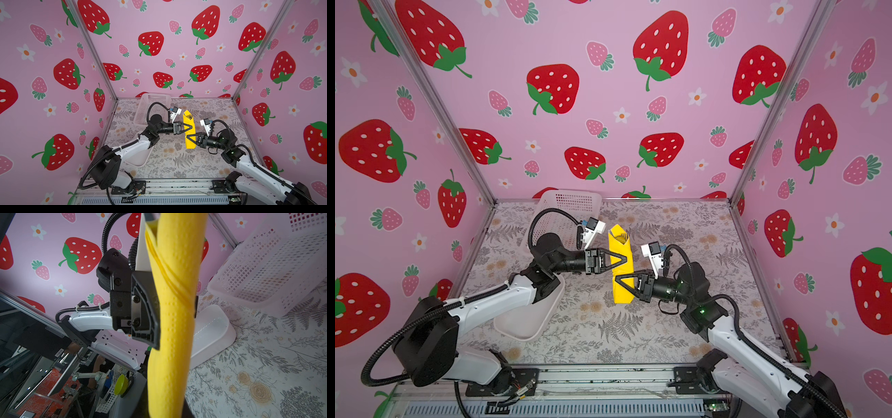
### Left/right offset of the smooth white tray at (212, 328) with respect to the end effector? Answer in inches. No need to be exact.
8 in right.

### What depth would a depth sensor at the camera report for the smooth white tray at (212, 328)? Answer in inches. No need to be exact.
~18 in.

